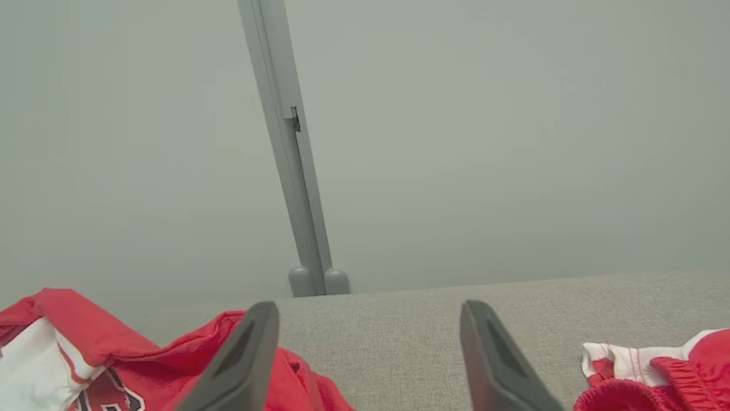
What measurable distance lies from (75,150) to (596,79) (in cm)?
77.6

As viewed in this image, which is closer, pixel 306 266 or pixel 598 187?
pixel 598 187

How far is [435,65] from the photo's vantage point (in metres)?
0.628

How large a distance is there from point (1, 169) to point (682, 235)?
1.095 meters

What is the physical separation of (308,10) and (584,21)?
0.347 meters

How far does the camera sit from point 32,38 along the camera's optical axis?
67.2cm

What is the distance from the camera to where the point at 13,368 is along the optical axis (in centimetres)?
27.0

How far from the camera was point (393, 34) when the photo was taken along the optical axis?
62.0 cm

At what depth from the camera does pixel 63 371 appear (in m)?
0.255

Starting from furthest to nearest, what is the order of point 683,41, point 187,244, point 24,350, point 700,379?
point 187,244 > point 683,41 > point 24,350 > point 700,379

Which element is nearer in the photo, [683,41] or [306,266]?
[683,41]

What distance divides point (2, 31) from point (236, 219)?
16.64 inches

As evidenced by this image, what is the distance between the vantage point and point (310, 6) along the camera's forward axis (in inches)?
24.36

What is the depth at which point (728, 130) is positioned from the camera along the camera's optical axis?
0.622m

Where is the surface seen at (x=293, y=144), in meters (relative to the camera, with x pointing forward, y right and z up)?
(0.702, -0.112, 0.090)

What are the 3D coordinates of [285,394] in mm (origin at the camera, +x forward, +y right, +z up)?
(222, -42, -97)

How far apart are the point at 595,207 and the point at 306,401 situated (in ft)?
1.938

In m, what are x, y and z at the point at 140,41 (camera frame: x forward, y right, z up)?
(0.663, -0.317, 0.228)

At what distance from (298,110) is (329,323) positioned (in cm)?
37.0

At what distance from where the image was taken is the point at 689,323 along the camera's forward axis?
13.44 inches

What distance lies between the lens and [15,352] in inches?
11.09

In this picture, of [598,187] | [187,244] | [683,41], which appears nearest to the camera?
[683,41]

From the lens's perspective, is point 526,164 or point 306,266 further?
point 306,266
